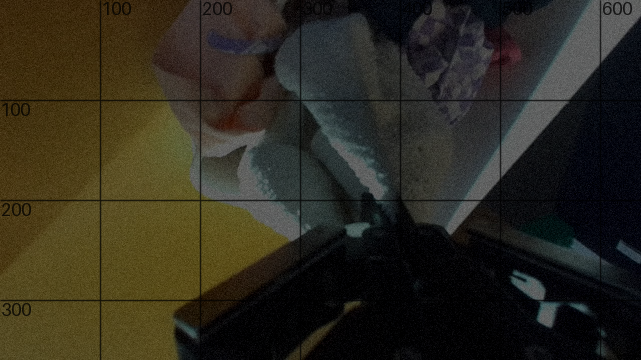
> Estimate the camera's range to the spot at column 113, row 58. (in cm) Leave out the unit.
34.2
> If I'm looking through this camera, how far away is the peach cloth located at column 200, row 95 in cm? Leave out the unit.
21.9
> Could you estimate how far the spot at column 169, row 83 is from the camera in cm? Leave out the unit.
21.8
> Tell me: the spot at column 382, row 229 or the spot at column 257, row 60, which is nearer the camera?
spot at column 382, row 229
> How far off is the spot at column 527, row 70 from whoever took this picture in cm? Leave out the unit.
38.3
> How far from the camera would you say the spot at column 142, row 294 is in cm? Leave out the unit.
50.9
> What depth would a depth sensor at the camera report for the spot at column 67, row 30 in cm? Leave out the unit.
31.8
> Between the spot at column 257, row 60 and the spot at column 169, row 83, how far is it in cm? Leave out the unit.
5.4
